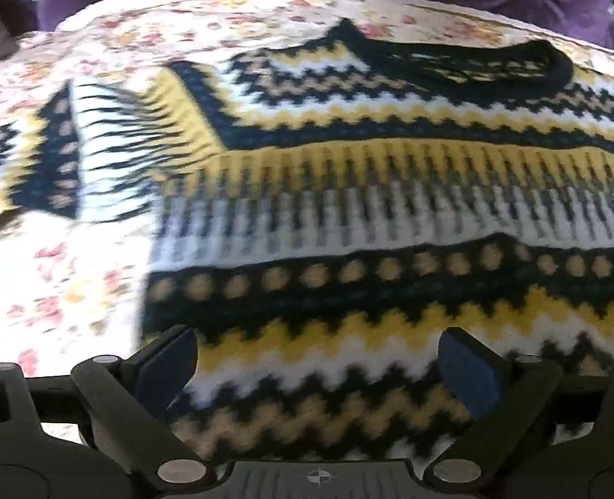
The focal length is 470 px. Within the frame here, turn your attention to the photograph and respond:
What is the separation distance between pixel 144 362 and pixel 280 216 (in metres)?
0.13

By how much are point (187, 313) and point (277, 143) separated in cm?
11.9

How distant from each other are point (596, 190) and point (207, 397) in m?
0.24

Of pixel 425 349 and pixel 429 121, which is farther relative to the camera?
pixel 429 121

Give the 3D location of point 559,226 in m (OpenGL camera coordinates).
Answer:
(0.133, 0.011, -0.220)

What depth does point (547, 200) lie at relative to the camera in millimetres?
231

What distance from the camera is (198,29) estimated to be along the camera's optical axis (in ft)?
1.25

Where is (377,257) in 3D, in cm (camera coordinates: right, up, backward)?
(3.2, -0.4, -21.1)

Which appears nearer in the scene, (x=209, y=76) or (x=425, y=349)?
(x=425, y=349)

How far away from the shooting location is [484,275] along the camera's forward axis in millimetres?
200

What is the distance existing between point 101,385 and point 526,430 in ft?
0.27

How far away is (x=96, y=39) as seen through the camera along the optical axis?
1.239 feet

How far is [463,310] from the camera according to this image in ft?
0.63

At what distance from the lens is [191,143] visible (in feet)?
0.87

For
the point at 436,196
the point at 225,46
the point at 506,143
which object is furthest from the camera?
the point at 225,46

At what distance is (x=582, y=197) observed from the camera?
232 millimetres

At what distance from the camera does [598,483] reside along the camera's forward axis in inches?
2.02

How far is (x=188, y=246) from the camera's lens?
216mm

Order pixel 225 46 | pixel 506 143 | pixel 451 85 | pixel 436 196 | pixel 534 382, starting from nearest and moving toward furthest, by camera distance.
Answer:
pixel 534 382 → pixel 436 196 → pixel 506 143 → pixel 451 85 → pixel 225 46

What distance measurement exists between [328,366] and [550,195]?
15.8 cm

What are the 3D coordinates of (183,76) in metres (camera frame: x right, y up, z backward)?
(-0.086, 0.118, -0.299)

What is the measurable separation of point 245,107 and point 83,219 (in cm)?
12.5

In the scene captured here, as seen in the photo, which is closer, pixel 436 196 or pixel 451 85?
pixel 436 196
